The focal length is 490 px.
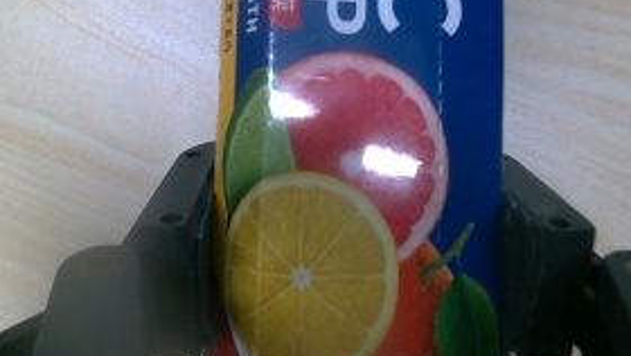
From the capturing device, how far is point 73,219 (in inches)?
5.54

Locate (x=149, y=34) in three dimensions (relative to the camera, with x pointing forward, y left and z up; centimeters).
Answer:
(14.1, 4.9, 4.2)

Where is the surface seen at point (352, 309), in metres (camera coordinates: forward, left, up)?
(0.068, -0.005, -0.018)

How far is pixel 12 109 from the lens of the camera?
142mm

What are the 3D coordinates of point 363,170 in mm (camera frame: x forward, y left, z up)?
(69, -7, 1)

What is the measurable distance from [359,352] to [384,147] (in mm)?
28

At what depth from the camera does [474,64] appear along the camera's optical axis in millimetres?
75

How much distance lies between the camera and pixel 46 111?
0.465ft

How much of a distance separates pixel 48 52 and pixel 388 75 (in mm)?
117

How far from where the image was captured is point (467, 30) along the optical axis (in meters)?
0.075

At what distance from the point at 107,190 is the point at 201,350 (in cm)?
8.4

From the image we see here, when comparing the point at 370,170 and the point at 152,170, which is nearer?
the point at 370,170

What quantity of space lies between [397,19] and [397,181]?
0.081 ft

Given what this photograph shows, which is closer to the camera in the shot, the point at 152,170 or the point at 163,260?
the point at 163,260

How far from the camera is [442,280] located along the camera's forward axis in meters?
0.072

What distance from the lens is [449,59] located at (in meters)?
0.074

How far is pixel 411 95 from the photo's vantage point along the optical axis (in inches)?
2.82

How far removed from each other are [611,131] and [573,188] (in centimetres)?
1.9

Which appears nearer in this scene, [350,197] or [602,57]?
[350,197]

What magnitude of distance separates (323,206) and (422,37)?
3.0cm

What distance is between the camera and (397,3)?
0.074 meters
